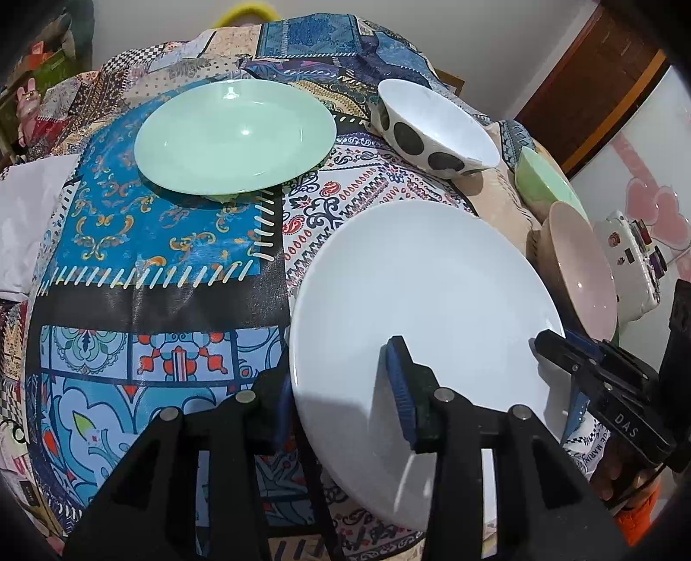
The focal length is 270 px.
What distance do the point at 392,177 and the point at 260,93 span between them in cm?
18.0

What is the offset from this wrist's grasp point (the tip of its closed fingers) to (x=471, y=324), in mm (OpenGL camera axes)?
(78, 6, -20)

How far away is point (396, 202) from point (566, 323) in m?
0.183

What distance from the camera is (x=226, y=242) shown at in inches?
6.06

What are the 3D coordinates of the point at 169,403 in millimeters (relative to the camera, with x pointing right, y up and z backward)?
(-94, -66, -106)

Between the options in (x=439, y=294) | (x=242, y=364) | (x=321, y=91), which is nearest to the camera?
(x=242, y=364)

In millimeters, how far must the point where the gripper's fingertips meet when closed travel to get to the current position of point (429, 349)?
45

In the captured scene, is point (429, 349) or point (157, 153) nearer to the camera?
point (429, 349)

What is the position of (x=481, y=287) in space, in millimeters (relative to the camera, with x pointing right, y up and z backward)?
(92, -6, -165)

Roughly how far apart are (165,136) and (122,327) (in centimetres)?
17.0

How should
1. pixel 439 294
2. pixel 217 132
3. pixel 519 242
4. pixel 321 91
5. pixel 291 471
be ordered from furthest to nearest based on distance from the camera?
pixel 321 91, pixel 519 242, pixel 217 132, pixel 439 294, pixel 291 471

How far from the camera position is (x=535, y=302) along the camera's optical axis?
0.165m

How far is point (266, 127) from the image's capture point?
213 mm

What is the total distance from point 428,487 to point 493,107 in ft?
8.171

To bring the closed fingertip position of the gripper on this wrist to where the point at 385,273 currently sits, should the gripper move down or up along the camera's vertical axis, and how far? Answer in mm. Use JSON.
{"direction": "up", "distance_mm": 38}

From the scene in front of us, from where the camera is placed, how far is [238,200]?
17.1cm

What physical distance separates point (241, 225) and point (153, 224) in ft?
0.215

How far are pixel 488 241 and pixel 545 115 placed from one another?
2267 mm

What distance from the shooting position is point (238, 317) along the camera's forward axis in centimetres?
13.8

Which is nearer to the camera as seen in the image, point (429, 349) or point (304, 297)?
point (304, 297)

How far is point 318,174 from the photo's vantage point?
19.2 centimetres

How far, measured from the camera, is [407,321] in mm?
136

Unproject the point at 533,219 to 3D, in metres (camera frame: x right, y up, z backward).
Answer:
(0.227, 0.072, -0.260)

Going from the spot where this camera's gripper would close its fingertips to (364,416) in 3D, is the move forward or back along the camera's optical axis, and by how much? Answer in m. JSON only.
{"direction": "back", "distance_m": 0.030}

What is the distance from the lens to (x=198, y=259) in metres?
0.144

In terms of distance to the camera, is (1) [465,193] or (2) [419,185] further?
(1) [465,193]

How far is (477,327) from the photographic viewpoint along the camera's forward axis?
151 millimetres
